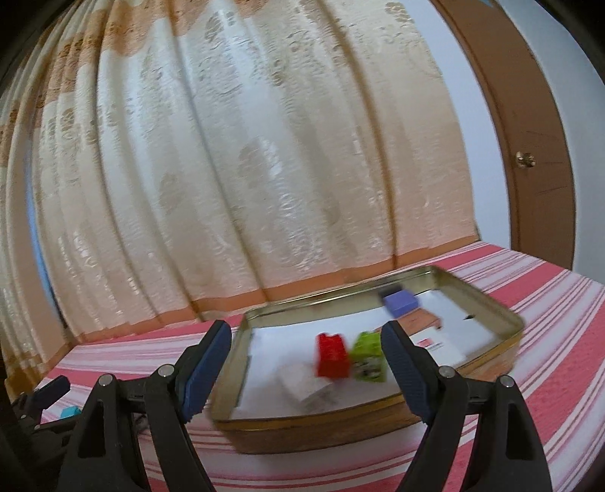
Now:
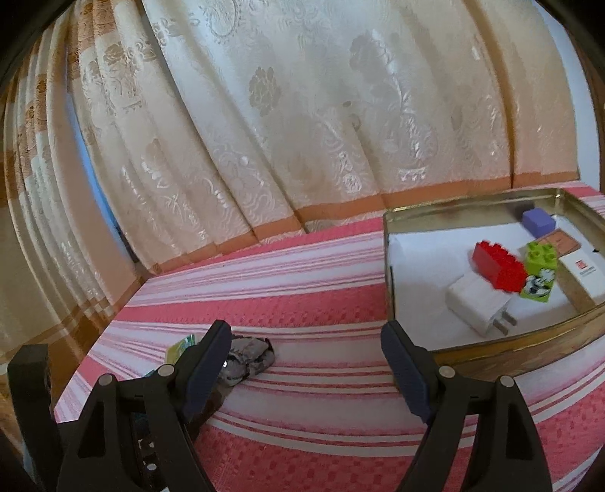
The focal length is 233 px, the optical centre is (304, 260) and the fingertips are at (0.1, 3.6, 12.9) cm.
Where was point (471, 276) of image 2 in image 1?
[301, 365]
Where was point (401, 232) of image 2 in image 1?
[264, 326]
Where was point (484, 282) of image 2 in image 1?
[310, 370]
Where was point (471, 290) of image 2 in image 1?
[293, 377]
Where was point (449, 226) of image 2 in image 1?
[311, 318]
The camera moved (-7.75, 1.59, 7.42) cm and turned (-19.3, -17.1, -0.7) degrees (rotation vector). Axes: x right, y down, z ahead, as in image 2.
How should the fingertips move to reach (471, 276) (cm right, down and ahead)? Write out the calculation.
Match in image 1: (301, 365)
Lens distortion: too large to triangulate
Estimated depth ≈ 15.8 cm
Right of the camera ≈ 14.0 cm
Down from the camera ≈ 1.4 cm
From the fingertips = (right, down, depth) − fingertips = (14.0, 1.4, 15.8) − (0.1, 3.6, 12.9) = (13.9, -2.2, 2.9) cm
Between the fingers? no
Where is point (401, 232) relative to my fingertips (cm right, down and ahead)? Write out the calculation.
Match in image 1: (264, 326)
Lens distortion: too large to triangulate
Estimated depth ≈ 27.3 cm
Right of the camera ≈ 12.1 cm
Down from the camera ≈ -3.5 cm
From the fingertips = (right, down, depth) − fingertips = (12.1, -3.5, 27.3) − (0.1, 3.6, 12.9) = (12.0, -7.1, 14.4) cm
Between the fingers? no
